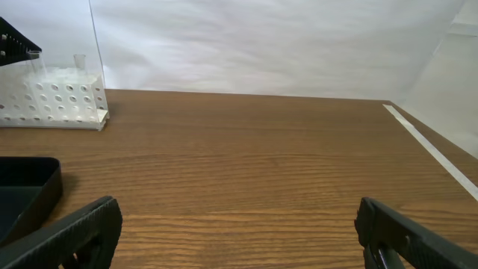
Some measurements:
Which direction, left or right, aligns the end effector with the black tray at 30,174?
left
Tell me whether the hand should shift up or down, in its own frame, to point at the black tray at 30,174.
down
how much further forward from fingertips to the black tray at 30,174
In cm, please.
16.5
